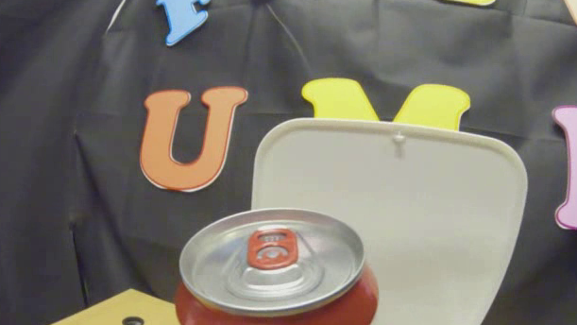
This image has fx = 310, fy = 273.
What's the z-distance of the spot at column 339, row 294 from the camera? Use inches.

2.9 in

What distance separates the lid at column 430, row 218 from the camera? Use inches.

7.1 in

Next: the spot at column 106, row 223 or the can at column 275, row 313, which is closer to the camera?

the can at column 275, row 313

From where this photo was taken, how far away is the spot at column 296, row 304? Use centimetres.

6.8 cm

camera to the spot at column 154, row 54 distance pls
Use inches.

32.7 in

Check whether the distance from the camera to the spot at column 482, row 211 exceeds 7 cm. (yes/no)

yes

